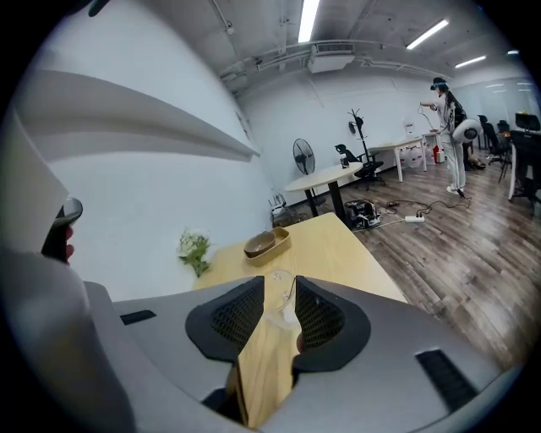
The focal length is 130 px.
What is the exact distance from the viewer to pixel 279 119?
243.2cm

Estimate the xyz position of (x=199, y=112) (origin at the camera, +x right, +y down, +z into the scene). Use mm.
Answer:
(-440, -605, 568)

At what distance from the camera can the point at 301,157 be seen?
2381mm

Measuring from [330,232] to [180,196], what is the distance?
65.4cm

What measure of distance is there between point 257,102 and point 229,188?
261.8 cm

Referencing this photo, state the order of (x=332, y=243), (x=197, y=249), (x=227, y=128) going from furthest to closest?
(x=227, y=128)
(x=197, y=249)
(x=332, y=243)

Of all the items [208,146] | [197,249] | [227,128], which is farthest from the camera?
[227,128]

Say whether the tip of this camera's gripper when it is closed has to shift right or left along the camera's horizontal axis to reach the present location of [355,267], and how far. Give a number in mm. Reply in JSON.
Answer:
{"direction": "right", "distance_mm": 192}

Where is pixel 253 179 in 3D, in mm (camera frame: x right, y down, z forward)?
(-312, -546, 1902)

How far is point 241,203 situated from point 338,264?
1050mm

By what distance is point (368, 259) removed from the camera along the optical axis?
0.811 ft

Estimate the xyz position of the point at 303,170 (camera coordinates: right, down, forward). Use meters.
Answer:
(0.618, -0.912, 2.473)

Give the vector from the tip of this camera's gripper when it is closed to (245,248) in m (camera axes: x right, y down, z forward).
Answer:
(-0.088, 0.059, 0.313)

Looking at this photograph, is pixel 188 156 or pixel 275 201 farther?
pixel 275 201

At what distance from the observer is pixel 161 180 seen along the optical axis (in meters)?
0.43

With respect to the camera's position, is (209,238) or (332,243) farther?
(209,238)

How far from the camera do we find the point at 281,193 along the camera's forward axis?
2.98 m

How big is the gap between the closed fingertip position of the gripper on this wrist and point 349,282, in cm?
21.8

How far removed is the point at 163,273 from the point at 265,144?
2927mm

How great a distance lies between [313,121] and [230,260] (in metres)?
3.15

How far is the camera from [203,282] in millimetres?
417

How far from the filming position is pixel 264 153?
2704 mm

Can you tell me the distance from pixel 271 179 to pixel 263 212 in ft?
4.35

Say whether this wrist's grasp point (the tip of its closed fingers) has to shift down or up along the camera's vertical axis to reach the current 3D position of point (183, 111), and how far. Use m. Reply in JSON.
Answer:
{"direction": "up", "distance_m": 0.555}

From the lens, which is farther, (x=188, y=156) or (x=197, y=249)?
(x=188, y=156)

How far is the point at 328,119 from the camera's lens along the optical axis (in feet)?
7.70

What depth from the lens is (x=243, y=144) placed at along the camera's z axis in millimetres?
1443
